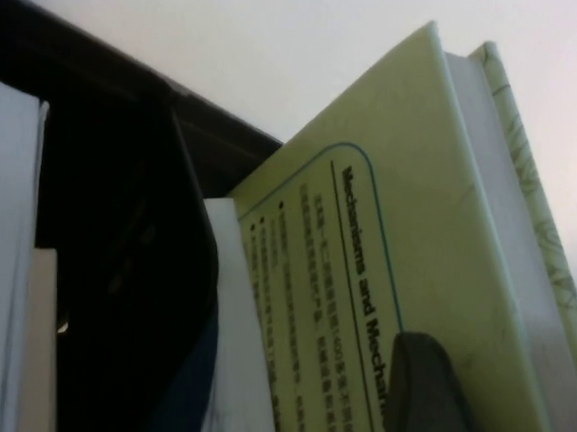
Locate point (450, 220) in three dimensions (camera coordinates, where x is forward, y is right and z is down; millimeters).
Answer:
(116, 30, 1)

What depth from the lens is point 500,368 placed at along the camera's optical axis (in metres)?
0.102

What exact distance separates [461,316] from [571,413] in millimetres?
23

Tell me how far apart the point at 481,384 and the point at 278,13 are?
0.202 metres

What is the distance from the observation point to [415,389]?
9.0 cm

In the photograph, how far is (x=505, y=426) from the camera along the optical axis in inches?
3.90

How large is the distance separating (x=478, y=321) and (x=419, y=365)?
15mm

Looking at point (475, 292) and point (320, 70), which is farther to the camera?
point (320, 70)

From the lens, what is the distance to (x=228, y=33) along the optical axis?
26.4 centimetres

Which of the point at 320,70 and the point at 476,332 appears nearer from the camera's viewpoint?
the point at 476,332

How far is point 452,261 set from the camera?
0.371ft

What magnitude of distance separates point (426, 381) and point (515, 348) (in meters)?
0.018

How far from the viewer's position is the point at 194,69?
0.271 metres

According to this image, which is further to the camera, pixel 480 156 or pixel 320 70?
pixel 320 70

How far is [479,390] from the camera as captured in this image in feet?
0.344

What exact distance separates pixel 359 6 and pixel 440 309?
200 mm

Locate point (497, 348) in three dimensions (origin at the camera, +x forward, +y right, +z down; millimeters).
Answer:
(103, 35, 22)

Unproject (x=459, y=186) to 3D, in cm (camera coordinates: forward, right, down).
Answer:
(11.6, 3.2, -0.6)

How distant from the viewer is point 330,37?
0.940 ft

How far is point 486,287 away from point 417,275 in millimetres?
17

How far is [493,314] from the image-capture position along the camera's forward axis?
0.341 feet
